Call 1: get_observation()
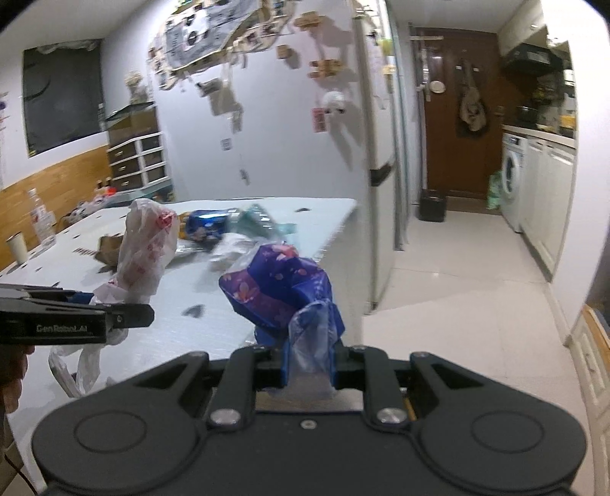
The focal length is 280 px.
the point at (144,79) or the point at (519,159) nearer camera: point at (144,79)
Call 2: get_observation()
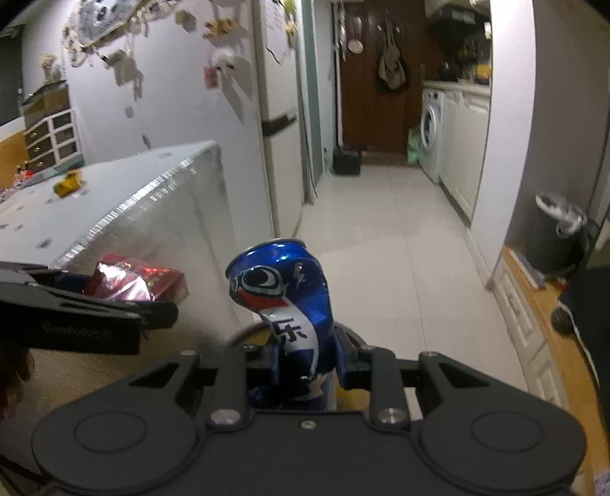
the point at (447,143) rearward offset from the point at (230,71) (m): 1.0
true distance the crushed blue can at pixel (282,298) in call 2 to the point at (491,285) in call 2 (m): 1.4
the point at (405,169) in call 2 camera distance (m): 2.6
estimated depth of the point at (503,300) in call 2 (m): 1.0
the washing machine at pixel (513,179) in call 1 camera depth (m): 1.9
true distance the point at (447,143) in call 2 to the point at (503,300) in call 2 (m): 1.4
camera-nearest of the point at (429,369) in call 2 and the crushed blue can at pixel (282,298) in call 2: point at (429,369) in call 2
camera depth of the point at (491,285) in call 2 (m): 1.2
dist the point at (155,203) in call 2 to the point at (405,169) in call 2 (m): 2.7
